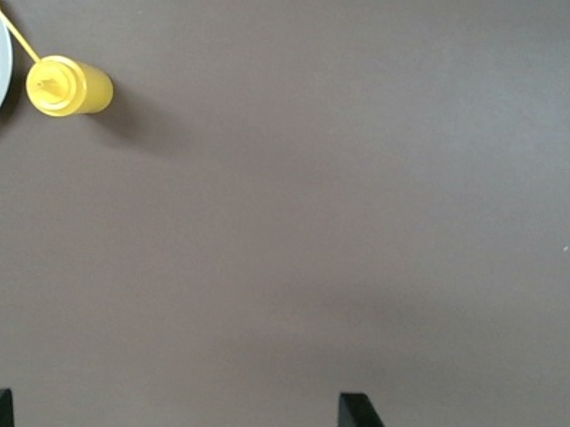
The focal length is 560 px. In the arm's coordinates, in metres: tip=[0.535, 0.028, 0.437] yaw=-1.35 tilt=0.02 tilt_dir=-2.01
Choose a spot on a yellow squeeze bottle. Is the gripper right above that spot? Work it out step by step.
Yellow squeeze bottle: at (72, 88)
Spot straight below the gripper: (195, 205)
Offset right in the image ~ -0.093 m
Offset up in the image ~ 0.114 m
Image right, in the arm's axes = (cos(yaw), sin(yaw)) = (cos(-1.35), sin(-1.35)) = (0.219, -0.976)
Image up, in the arm's axes = (-sin(yaw), cos(yaw)) = (0.976, 0.219)
Move = offset right * image right + offset up * image up = -0.093 * (0.219, -0.976) + 0.114 * (0.976, 0.219) = (0.091, 0.116) m
New position = tip + move = (0.535, 0.028) + (0.091, 0.116) = (0.626, 0.144) m
Length of the move = sqrt(0.091**2 + 0.116**2) = 0.147 m
Lined up (within 0.02 m)? 0.147 >= 0.02, so no
